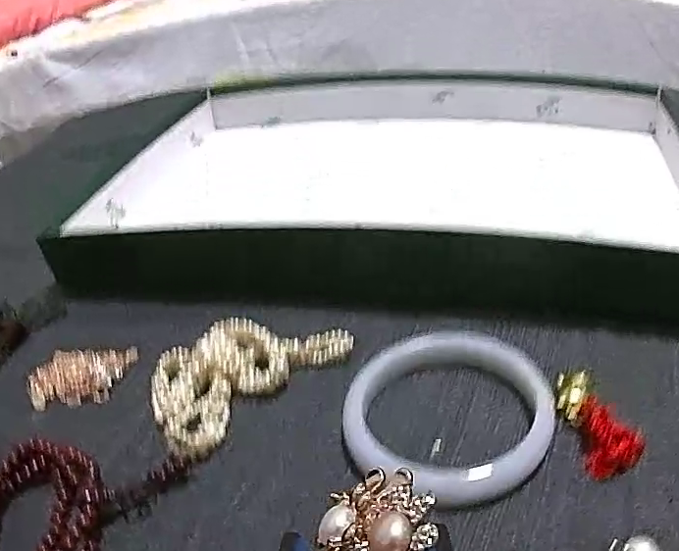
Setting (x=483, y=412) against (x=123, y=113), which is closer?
(x=483, y=412)

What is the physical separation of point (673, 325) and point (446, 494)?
0.408ft

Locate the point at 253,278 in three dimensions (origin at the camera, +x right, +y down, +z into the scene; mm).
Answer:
(-37, 1, 263)

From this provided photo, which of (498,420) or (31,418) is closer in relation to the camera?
(498,420)

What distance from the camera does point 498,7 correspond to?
530 millimetres

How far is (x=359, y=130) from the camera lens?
16.11 inches

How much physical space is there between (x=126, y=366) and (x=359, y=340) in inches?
3.91

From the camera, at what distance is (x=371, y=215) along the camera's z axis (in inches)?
12.14

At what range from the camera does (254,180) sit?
0.37 metres

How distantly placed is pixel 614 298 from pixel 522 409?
6.4cm

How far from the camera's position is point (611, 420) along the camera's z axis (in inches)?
6.76

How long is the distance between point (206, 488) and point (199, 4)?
0.78m

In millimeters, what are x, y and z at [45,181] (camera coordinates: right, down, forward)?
(-245, -89, 462)

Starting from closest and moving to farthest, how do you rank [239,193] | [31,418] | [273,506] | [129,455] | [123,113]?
[273,506], [129,455], [31,418], [239,193], [123,113]

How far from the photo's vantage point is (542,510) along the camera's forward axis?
15.8 cm

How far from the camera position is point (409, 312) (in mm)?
241

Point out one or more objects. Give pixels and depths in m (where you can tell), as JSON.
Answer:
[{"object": "red bead strand", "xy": [29, 526]}, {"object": "green tray", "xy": [396, 277], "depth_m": 0.241}, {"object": "white-lined tray", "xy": [406, 175], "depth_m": 0.342}]

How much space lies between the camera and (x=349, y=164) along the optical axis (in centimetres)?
36.5
